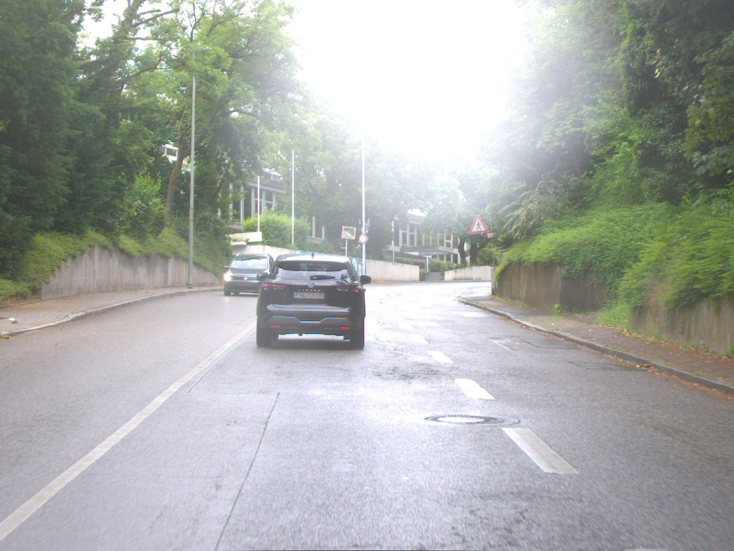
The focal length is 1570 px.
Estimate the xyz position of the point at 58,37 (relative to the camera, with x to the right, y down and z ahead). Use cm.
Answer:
(-733, -563, 3733)

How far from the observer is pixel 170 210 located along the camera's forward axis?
214ft

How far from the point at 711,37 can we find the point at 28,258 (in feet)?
79.1

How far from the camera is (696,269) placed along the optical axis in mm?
25818

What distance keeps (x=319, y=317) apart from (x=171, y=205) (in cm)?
4294

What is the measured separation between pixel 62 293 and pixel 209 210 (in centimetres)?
3291

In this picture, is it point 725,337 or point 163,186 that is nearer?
point 725,337

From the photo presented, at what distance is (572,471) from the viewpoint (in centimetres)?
1183

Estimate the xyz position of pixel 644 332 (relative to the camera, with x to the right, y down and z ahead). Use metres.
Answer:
(5.56, 1.14, 31.56)

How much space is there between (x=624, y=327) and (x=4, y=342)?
1338cm

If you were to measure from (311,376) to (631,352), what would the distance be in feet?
26.4

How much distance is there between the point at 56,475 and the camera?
11.0 metres

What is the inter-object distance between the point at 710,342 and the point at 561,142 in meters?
23.0

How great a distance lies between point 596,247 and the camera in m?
42.5

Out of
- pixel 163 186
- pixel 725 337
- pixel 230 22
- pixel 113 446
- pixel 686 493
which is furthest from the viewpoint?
pixel 230 22

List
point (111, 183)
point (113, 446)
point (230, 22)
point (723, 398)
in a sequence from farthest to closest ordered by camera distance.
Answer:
point (230, 22)
point (111, 183)
point (723, 398)
point (113, 446)

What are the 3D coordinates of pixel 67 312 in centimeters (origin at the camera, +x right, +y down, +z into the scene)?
(-731, 91, 3827)

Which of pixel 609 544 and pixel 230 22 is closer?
pixel 609 544

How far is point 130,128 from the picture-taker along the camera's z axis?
52.9 metres

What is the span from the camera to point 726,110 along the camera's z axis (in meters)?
22.9

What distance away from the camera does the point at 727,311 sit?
24836 millimetres

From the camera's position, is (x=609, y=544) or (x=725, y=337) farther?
(x=725, y=337)

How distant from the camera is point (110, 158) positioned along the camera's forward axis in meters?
52.4
